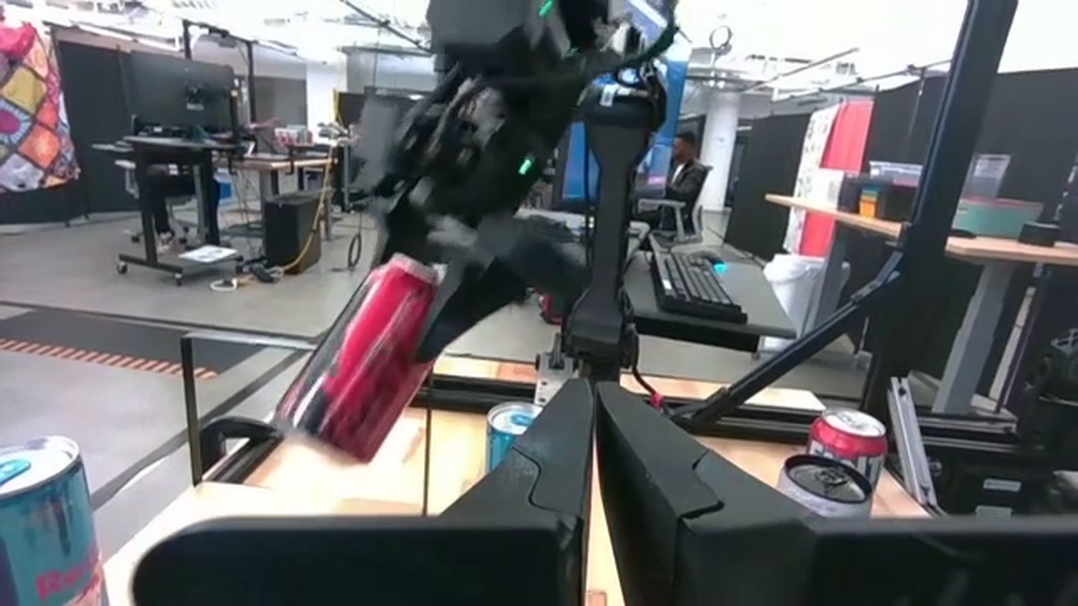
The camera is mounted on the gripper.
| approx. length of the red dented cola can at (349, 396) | 11.9 centimeters. |
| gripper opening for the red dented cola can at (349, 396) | 6.2 centimeters. |
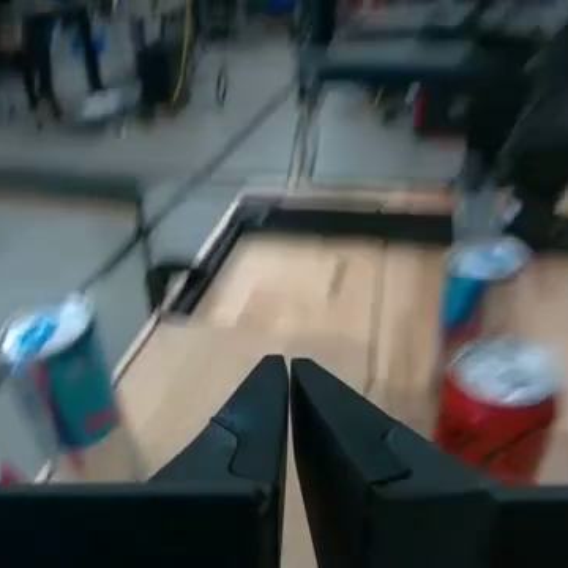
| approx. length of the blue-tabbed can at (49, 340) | 8.0 centimeters. |
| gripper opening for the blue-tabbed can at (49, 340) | 4.7 centimeters. |
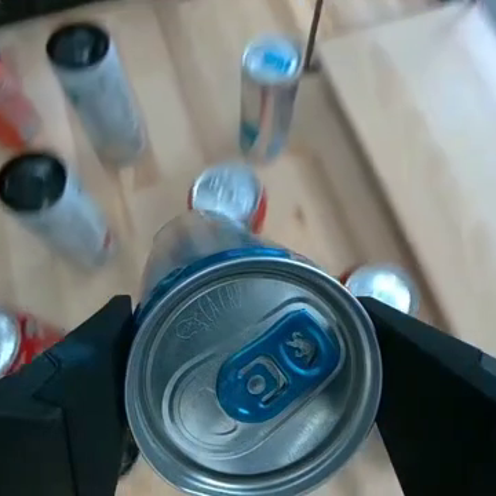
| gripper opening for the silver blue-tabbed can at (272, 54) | 4.8 centimeters. |
